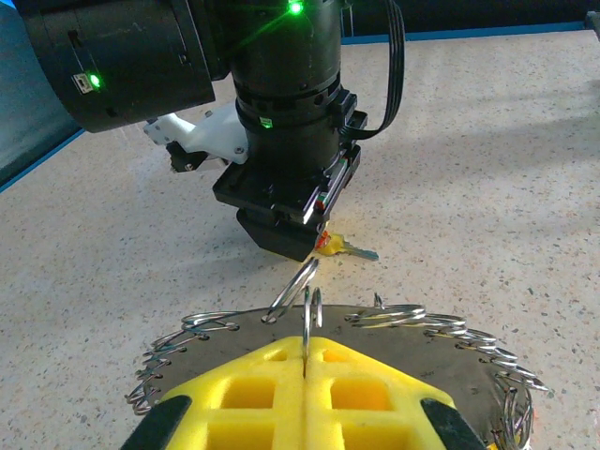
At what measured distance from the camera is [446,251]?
0.900 ft

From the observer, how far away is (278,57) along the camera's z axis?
159 millimetres

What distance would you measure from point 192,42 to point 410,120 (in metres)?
0.324

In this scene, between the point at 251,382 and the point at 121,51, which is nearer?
the point at 251,382

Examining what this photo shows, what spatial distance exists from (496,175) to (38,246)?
0.456m

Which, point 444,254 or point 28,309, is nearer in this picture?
point 444,254

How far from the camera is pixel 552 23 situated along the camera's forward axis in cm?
56.3

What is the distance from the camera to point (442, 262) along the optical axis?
268 millimetres

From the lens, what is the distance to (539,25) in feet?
1.852

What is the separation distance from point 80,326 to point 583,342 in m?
0.349

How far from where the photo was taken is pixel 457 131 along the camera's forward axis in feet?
1.264

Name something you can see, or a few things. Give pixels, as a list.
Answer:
- keyring (422,361)

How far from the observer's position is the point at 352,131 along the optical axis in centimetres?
23.3

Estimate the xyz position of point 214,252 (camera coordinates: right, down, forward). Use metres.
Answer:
(-0.075, 0.025, 0.322)

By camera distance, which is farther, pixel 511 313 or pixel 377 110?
pixel 377 110

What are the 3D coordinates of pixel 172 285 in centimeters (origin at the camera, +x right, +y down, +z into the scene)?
(-10.6, 5.1, 30.2)

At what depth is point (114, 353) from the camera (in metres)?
0.264

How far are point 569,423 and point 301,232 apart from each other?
0.571ft
